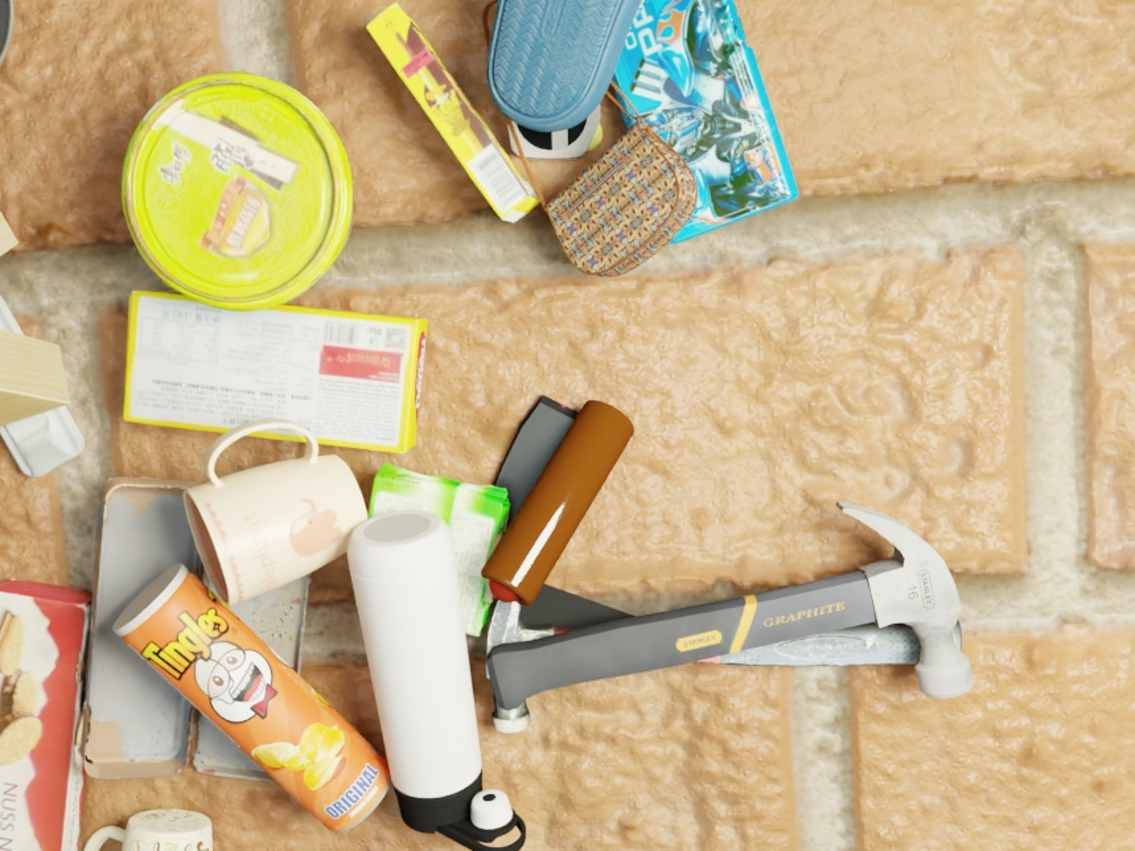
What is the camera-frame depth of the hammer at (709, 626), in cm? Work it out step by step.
Edge pixels: (488, 662), (962, 647)
Real span across the line of sight ~ 31.7 cm
Apparent span = sqrt((962 - 488)**2 + (662 - 647)**2) = 474 px
Focal length ~ 1210 px
Depth = focal length * real span / apparent span = 1210 * 31.7 / 474 = 80.9 cm
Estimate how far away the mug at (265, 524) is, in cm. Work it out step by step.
Edge pixels: (193, 538), (354, 474)
Real span across the line of sight ~ 11.4 cm
Apparent span = sqrt((354 - 193)**2 + (538 - 474)**2) = 173 px
Depth = focal length * real span / apparent span = 1210 * 11.4 / 173 = 79.7 cm
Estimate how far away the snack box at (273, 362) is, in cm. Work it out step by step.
Edge pixels: (126, 356), (420, 386)
Real span across the line of sight ~ 20.4 cm
Apparent span = sqrt((420 - 126)**2 + (386 - 356)**2) = 296 px
Depth = focal length * real span / apparent span = 1210 * 20.4 / 296 = 83.4 cm
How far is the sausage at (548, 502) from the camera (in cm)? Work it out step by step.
Edge pixels: (614, 406), (499, 599)
Real span across the line of sight ~ 15.1 cm
Apparent span = sqrt((614 - 499)**2 + (599 - 406)**2) = 225 px
Depth = focal length * real span / apparent span = 1210 * 15.1 / 225 = 81.2 cm
